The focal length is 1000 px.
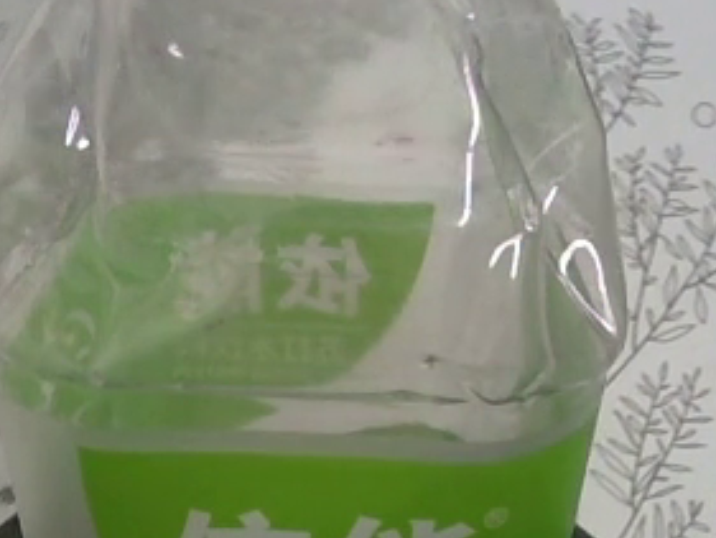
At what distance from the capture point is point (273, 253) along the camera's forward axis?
0.080 m

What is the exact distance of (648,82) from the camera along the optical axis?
24.9 centimetres

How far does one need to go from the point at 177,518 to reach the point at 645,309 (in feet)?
0.555

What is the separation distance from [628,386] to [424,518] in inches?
5.99

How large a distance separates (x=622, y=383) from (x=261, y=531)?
0.516 ft

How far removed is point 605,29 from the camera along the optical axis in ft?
0.833

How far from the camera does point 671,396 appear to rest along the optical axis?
0.221 meters

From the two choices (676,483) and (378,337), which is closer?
(378,337)

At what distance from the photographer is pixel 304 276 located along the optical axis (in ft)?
0.261

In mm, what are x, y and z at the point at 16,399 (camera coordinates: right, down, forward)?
(-28, 11, 81)

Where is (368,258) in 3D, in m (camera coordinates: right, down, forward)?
(0.001, -0.001, 0.080)

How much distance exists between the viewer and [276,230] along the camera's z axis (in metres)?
0.081

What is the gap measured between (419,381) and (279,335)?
1.2 centimetres

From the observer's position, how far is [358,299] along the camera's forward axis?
0.079 m

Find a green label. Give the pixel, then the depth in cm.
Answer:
(301, 518), 7.9 cm

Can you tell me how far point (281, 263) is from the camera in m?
0.080
